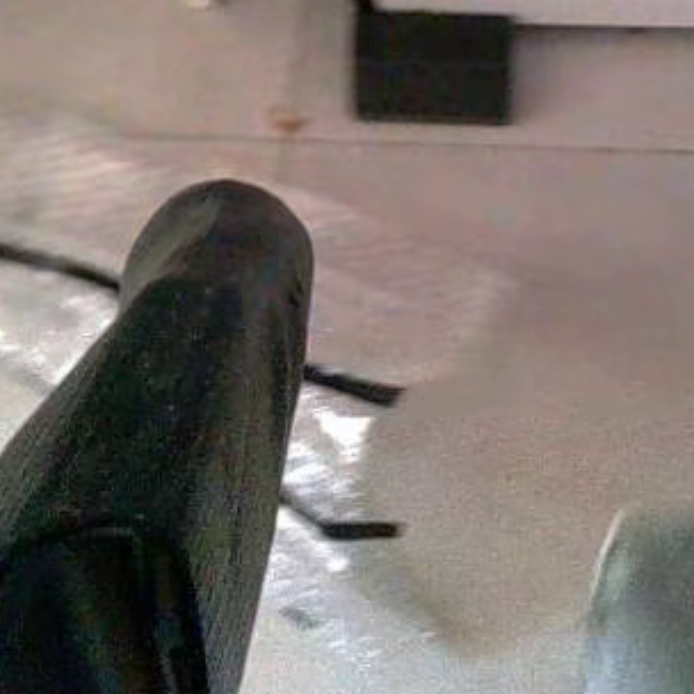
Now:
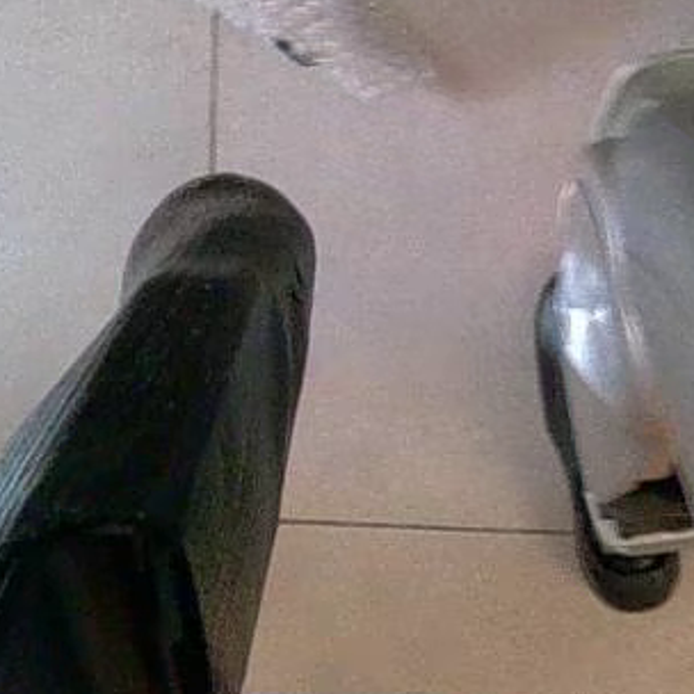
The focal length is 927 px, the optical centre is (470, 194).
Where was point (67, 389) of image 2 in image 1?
on the gripper
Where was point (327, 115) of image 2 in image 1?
[315, 674]
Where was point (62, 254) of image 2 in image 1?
out of view
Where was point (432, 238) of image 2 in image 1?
out of view
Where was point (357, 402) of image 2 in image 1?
out of view
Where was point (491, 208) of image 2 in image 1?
out of view
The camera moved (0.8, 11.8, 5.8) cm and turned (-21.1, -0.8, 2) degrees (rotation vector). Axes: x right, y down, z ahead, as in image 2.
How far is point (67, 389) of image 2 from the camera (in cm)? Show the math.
Match in image 1: it moves with the camera, so can't triangulate
Estimated depth: about 6.5 cm
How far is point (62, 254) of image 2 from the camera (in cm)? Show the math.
Match in image 1: out of view, so can't triangulate
Estimated depth: about 55.7 cm
